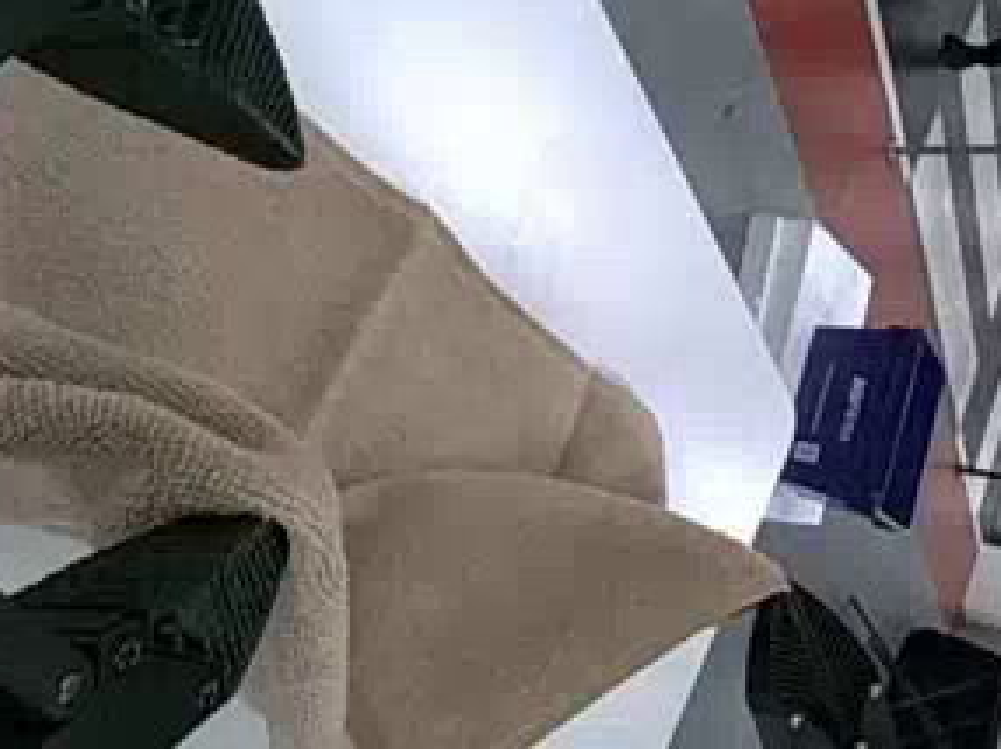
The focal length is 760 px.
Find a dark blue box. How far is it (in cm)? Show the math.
Position in the image: (869, 400)
Endpoints: (845, 507), (884, 329)
Size in the image = √((884 - 845)² + (507 - 329)²) = 182 px
Actual size ≈ 50.9 cm
Distance from the camera = focal length × actual size / size in the image = 760 × 50.9 / 182 = 212.5 cm
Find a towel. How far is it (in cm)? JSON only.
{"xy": [246, 341], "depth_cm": 32.2}
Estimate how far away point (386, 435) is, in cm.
38.1
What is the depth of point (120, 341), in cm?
28.2
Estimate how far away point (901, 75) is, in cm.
329.7
